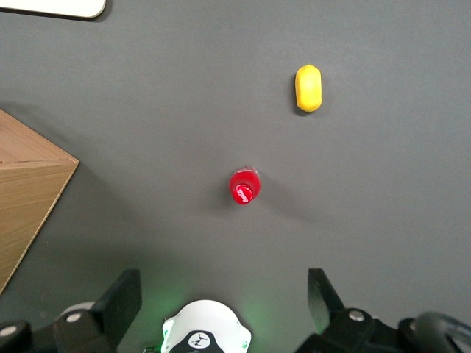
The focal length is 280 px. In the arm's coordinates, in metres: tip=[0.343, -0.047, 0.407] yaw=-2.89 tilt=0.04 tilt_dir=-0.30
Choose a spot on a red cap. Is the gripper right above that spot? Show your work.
Red cap: at (243, 187)
Going straight down, the gripper lands at: (238, 197)
Gap right in the image ≈ 0.006 m
Gap up in the image ≈ 0.012 m
Image right, in the arm's axes = (cos(yaw), sin(yaw)) = (cos(-2.89), sin(-2.89)) = (-0.969, -0.249)
Image up, in the arm's axes = (-sin(yaw), cos(yaw)) = (0.249, -0.969)
Move = gap right × image right + gap up × image up = 0.006 × (-0.969, -0.249) + 0.012 × (0.249, -0.969) = (-0.003, -0.013) m
Target = tip + move = (0.343, -0.047) + (-0.003, -0.013) = (0.340, -0.060) m
Distance to move = √((-0.003)² + (-0.013)²) = 0.013 m
Lined up (within 0.02 m)? 0.013 < 0.02, so yes
